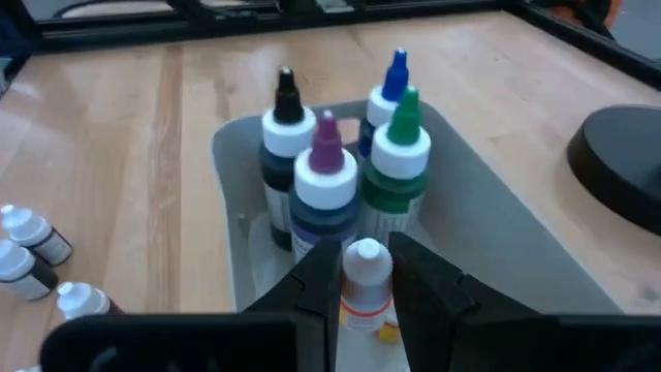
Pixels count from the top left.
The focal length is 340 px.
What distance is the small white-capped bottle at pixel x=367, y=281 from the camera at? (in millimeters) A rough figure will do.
93

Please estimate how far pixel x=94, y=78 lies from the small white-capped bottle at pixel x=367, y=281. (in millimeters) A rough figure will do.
443

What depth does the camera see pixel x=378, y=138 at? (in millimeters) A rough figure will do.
157

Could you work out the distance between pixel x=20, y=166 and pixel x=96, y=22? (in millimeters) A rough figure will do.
279

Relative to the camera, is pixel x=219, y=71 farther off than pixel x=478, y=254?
yep

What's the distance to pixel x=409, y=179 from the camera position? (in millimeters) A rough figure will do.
160

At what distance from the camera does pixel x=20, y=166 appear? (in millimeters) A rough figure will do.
281

